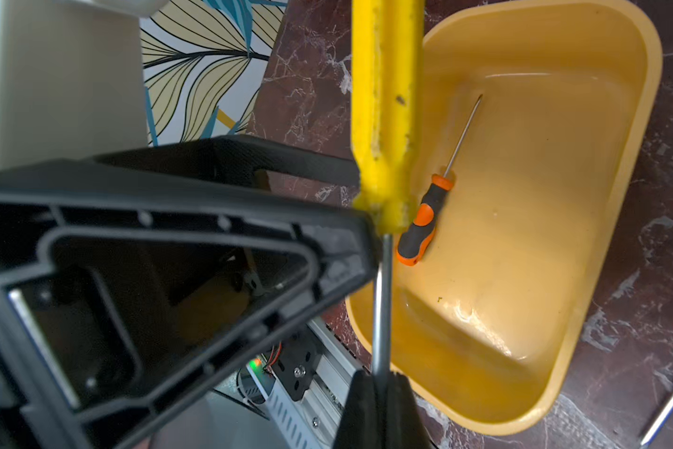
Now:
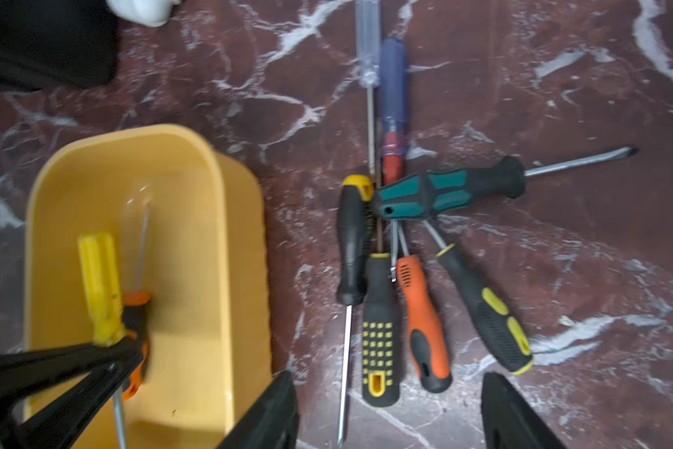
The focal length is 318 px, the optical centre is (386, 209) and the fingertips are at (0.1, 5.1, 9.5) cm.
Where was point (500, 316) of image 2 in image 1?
out of view
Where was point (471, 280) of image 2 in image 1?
out of view
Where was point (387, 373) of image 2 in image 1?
out of view
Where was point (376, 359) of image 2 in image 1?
out of view
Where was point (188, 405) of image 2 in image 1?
[456, 299]
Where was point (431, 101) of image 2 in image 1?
out of view
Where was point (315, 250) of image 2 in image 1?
out of view
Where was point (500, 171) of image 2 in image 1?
out of view
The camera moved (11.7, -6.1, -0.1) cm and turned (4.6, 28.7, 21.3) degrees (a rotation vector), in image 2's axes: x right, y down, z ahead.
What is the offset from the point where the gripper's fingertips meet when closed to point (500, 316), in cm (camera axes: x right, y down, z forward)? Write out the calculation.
Match in image 1: out of view, so can't triangulate
Estimated depth ≈ 19.9 cm
Right of the camera ≈ 7.1 cm
Down from the camera ≈ 6.3 cm
Offset = (right, down, depth) − fingertips = (7.1, 6.3, 19.9) − (0.1, 5.1, 9.5) = (7.0, 1.2, 10.4) cm
Would the fingertips close on that exact spot? no
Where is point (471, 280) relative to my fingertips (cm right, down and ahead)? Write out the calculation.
Match in image 1: out of view, so can't triangulate
Estimated depth ≈ 21.0 cm
Right of the camera ≈ 5.6 cm
Down from the camera ≈ 4.4 cm
Offset = (right, down, depth) − fingertips = (5.6, 4.4, 21.0) − (0.1, 5.1, 9.5) = (5.5, -0.7, 11.5) cm
Would the fingertips close on that exact spot? no
